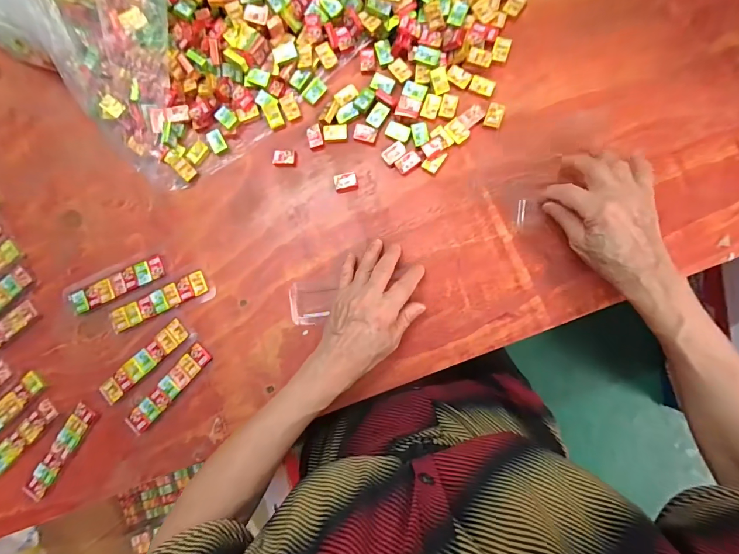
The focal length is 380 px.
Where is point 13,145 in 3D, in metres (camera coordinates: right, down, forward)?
(-0.451, -0.166, 0.479)

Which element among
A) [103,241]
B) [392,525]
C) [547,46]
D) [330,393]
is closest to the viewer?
[392,525]

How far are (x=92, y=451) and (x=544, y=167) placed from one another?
1.962ft

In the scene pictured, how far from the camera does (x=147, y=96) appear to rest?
0.421 metres

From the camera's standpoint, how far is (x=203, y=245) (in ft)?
1.457

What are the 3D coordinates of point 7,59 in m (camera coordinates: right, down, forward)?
(-0.455, -0.274, 0.475)

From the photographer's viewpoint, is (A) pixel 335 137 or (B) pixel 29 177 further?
(B) pixel 29 177

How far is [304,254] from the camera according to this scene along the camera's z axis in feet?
1.389

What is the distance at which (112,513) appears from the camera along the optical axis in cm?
68.3

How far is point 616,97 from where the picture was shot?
39.4cm

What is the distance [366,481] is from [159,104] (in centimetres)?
44.5

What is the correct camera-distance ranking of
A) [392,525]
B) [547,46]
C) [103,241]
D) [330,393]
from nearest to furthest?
1. [392,525]
2. [330,393]
3. [547,46]
4. [103,241]

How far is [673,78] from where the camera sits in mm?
390

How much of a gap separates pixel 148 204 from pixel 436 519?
445 millimetres

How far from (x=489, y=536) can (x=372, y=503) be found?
0.083 metres

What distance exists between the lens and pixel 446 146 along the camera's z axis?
400 mm

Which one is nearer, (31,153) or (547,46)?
(547,46)

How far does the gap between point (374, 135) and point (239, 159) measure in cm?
16.1

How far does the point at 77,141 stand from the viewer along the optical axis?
1.519 ft

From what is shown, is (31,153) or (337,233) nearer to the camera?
(337,233)

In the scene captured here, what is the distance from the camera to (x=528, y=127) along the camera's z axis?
1.309 ft

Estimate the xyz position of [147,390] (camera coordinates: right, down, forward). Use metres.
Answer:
(-0.255, 0.131, 0.434)

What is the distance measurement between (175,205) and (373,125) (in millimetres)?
251
